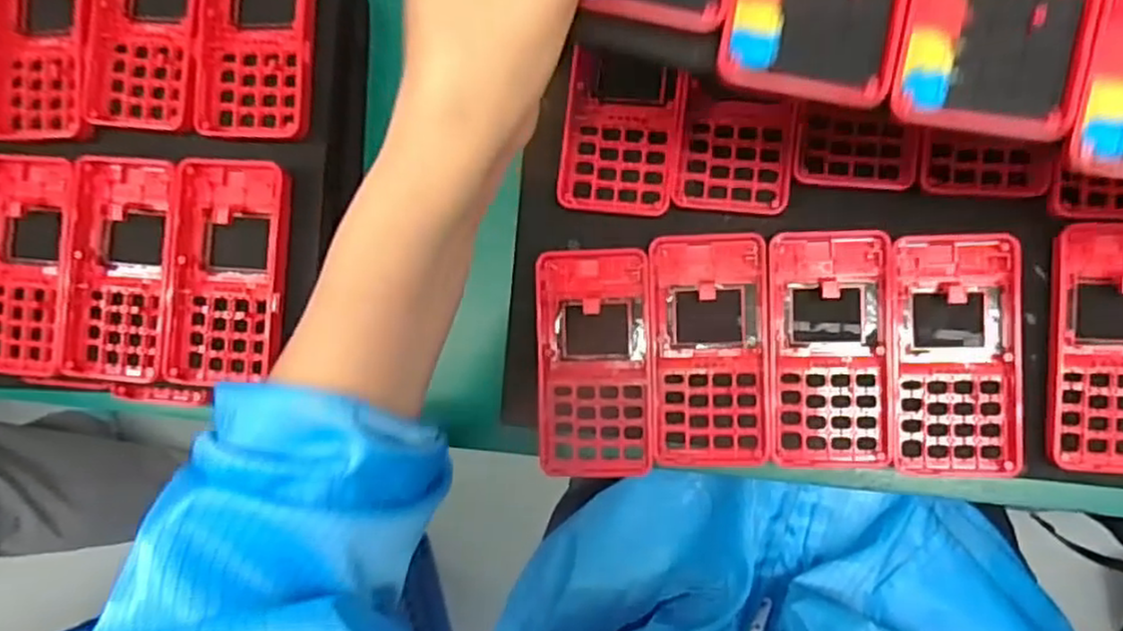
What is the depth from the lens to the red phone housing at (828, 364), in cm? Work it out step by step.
Edge pixels: (831, 231), (831, 469)
Physical span parallel to the image plane ≈ 12.4 cm
Span in pixels = 469 - 231 = 238 px
Focal length ≈ 710 px
Depth = focal length * physical span / span in pixels = 710 * 12.4 / 238 = 37.0 cm
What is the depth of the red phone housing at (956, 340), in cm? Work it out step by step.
Edge pixels: (956, 235), (956, 477)
Physical span parallel to the image plane ≈ 12.4 cm
Span in pixels = 477 - 235 = 242 px
Depth = focal length * physical span / span in pixels = 710 * 12.4 / 242 = 36.4 cm
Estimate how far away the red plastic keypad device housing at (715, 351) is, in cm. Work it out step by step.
Edge pixels: (706, 236), (712, 467)
Physical span parallel to the image plane ≈ 12.4 cm
Span in pixels = sqrt((712 - 706)^2 + (467 - 236)^2) = 231 px
Depth = focal length * physical span / span in pixels = 710 * 12.4 / 231 = 38.1 cm
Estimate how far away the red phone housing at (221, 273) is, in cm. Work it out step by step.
Edge pixels: (229, 160), (212, 388)
Physical span parallel to the image plane ≈ 12.4 cm
Span in pixels = sqrt((229 - 212)^2 + (388 - 160)^2) = 229 px
Depth = focal length * physical span / span in pixels = 710 * 12.4 / 229 = 38.4 cm
